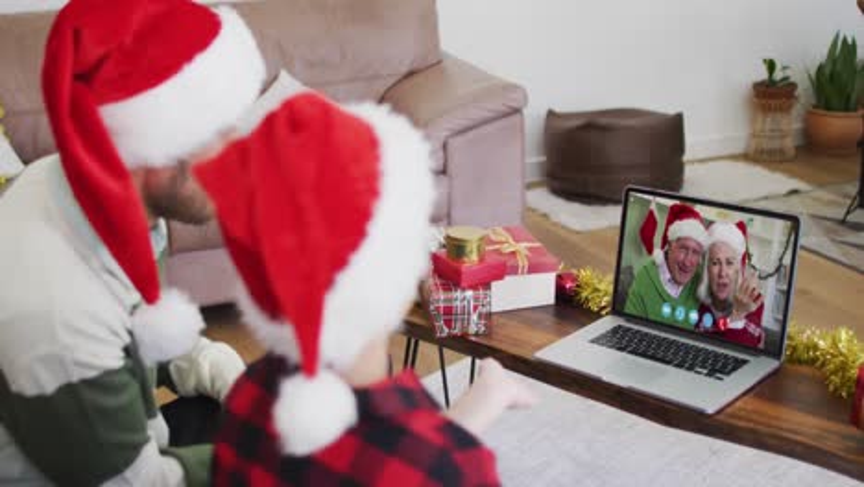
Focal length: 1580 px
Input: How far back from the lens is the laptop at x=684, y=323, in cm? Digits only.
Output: 283.0
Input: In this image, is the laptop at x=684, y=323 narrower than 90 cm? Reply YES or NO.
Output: YES
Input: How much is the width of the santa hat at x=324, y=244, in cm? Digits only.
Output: 25.2
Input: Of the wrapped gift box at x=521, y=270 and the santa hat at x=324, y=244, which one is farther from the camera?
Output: wrapped gift box
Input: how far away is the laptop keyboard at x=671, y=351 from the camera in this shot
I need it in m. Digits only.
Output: 2.786
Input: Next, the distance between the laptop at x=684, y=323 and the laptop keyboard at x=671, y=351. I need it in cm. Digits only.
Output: 7.1
